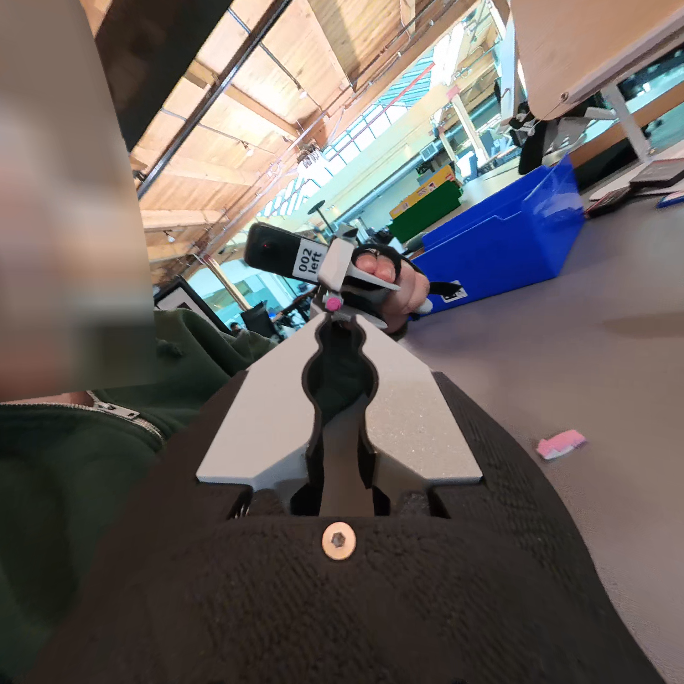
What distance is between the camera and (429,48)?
4770 millimetres

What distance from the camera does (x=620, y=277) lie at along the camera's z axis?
273 millimetres

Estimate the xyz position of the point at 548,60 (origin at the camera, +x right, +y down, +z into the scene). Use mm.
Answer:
(319, -436, 444)

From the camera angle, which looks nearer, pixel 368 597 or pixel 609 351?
pixel 368 597

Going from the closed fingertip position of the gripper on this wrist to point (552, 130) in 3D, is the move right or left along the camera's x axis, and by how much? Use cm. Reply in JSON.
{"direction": "right", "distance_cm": 45.6}

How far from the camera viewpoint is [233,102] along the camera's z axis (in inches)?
141.90

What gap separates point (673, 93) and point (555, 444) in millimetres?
723

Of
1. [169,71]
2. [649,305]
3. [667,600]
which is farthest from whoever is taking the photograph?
[169,71]

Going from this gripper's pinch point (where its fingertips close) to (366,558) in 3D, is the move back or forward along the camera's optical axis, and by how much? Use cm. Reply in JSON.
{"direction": "back", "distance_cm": 10.5}

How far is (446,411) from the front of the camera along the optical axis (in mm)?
80

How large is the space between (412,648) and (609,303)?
0.319 m

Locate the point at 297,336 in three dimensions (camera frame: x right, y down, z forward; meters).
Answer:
(-0.018, -0.002, 0.114)

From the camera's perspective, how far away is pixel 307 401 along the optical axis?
0.084 m

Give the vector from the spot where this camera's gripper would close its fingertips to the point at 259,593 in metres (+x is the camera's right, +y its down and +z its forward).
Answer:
(-0.012, 0.052, -0.109)

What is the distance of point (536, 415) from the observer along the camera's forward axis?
0.662 feet

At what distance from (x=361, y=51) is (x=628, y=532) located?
6.768 metres

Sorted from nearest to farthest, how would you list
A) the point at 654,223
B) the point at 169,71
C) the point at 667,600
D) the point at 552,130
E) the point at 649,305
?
the point at 667,600 → the point at 649,305 → the point at 654,223 → the point at 552,130 → the point at 169,71

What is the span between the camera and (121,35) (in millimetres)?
1748

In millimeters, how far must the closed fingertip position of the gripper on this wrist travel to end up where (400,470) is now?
98

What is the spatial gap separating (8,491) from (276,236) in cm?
26.3

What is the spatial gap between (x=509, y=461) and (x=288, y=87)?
589.8 cm

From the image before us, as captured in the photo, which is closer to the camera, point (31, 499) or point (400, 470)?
point (400, 470)

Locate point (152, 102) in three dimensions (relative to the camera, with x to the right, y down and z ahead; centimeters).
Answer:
(-123.8, -156.1, 187.3)

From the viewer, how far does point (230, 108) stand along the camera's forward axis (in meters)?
3.952

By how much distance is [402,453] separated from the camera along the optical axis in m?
0.069

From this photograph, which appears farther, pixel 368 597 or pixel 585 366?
pixel 585 366

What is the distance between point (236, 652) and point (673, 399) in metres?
0.229
